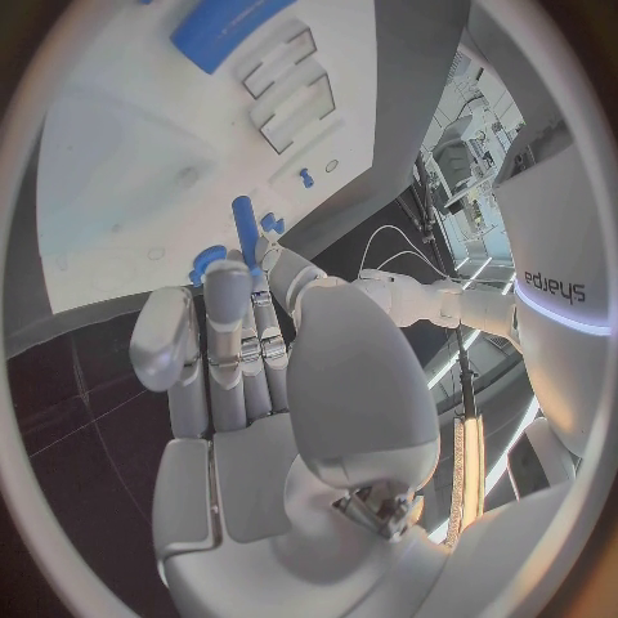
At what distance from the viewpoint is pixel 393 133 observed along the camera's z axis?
21.6 centimetres

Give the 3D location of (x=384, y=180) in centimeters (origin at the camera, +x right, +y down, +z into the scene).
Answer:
(21.8, -27.5, 39.1)

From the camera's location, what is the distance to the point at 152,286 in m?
0.22

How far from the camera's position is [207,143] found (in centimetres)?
10.9

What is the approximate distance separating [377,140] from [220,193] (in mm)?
254

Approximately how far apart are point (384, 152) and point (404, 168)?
6.96 inches

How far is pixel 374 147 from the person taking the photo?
0.24m

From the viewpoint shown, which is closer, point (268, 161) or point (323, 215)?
point (268, 161)

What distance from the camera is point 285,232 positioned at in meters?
0.38

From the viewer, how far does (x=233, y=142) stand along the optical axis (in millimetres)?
123

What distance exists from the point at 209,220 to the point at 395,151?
36.7 centimetres

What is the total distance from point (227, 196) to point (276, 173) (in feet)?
0.21

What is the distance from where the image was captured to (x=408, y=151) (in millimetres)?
294

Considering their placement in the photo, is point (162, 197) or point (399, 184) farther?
point (399, 184)

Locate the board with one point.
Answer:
[129,166]

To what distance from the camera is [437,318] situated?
0.42 metres

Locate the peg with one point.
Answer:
(242, 222)

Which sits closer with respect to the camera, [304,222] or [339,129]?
[339,129]

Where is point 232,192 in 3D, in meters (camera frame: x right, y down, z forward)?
(-0.084, -0.111, 0.180)
